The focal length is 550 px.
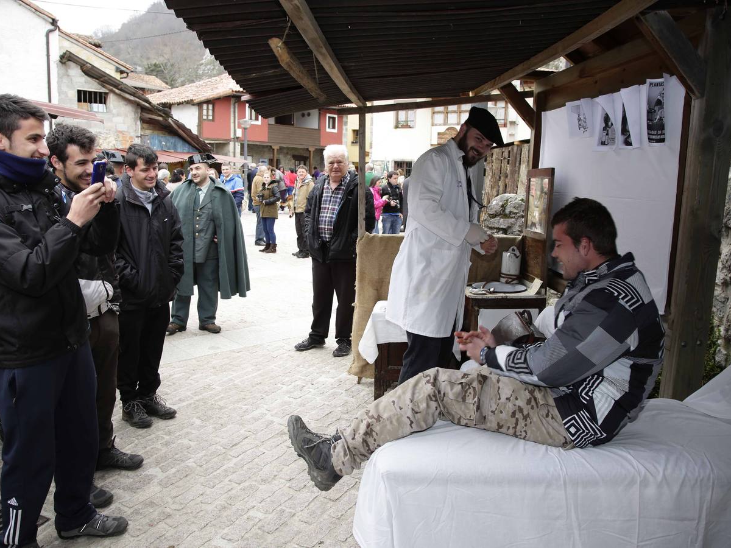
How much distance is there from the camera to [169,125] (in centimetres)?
2605

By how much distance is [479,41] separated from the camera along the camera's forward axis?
3.27 metres

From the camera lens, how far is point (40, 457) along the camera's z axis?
2.47 m

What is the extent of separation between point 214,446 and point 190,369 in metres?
1.64

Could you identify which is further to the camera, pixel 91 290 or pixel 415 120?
pixel 415 120

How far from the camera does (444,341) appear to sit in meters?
3.90

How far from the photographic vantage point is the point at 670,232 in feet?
11.0

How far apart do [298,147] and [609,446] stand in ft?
137

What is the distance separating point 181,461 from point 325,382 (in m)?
1.67

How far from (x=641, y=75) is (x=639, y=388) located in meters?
2.26

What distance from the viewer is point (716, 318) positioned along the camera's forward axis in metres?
4.43

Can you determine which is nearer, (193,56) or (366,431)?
(366,431)

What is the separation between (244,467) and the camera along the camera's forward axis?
3.51m

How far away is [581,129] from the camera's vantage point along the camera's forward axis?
4318 millimetres

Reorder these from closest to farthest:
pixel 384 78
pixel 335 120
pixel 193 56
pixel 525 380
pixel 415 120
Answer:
pixel 525 380 < pixel 384 78 < pixel 415 120 < pixel 335 120 < pixel 193 56

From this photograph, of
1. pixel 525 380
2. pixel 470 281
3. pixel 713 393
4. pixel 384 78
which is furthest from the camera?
pixel 470 281

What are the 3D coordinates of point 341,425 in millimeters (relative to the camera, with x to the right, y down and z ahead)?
(-179, 1120, 4071)

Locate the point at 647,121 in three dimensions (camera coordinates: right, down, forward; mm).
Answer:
(1764, -954, 3498)

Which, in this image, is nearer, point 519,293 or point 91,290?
point 91,290

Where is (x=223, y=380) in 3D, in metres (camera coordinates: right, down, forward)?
(-1.30, 0.97, 5.00)

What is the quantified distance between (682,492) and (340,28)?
8.69 feet

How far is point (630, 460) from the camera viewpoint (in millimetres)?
2380

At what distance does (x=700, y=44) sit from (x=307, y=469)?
3.11 m
